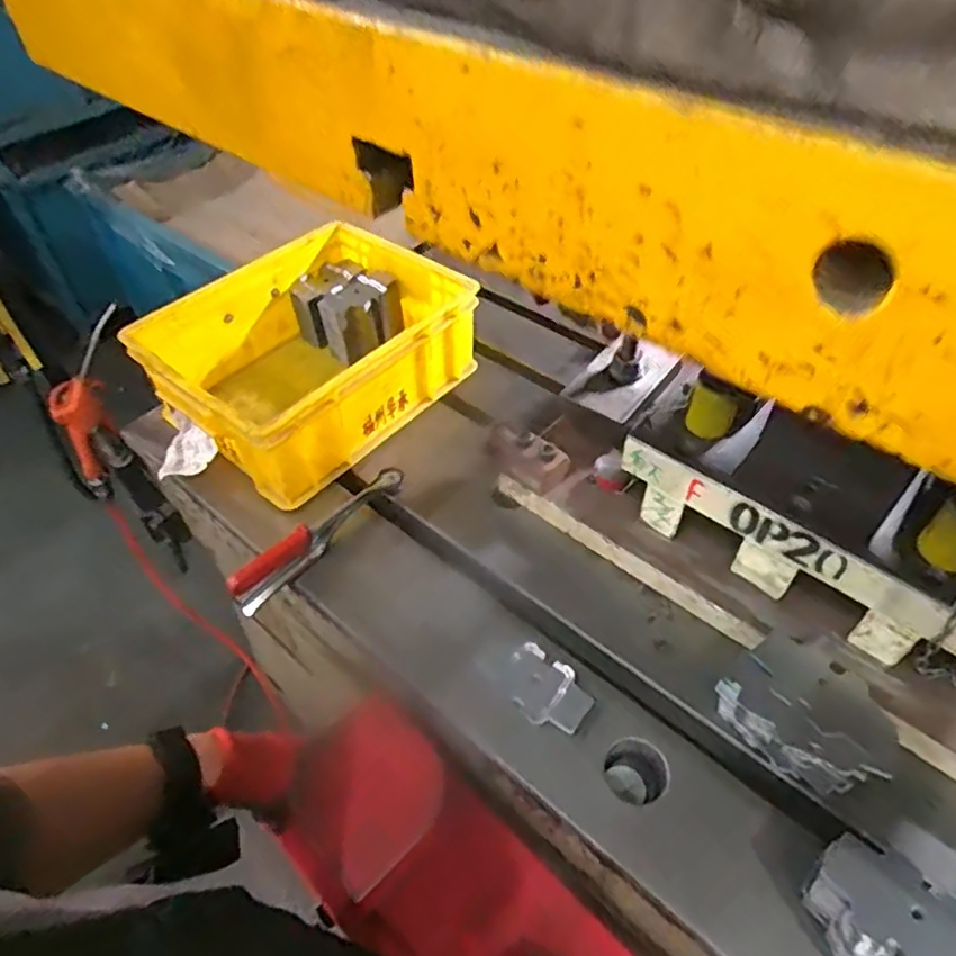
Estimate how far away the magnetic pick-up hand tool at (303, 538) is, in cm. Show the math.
Edge pixels: (235, 605), (395, 467)
Actual size across the line of sight ≈ 21.8 cm
Size in pixels = sqrt((395 - 235)^2 + (605 - 467)^2) = 211 px
Focal length ≈ 680 px
Depth = focal length * actual size / size in pixels = 680 * 21.8 / 211 = 70.3 cm
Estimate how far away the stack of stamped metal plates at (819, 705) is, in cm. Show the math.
Edge pixels: (767, 638), (892, 779)
Actual size across the line of sight ≈ 15.2 cm
Size in pixels = sqrt((892 - 767)^2 + (779 - 638)^2) = 188 px
Depth = focal length * actual size / size in pixels = 680 * 15.2 / 188 = 55.0 cm
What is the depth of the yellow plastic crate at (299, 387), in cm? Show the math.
Edge pixels: (220, 455), (456, 271)
Actual size across the line of sight ≈ 36.3 cm
Size in pixels = sqrt((456 - 220)^2 + (455 - 271)^2) = 299 px
Depth = focal length * actual size / size in pixels = 680 * 36.3 / 299 = 82.6 cm
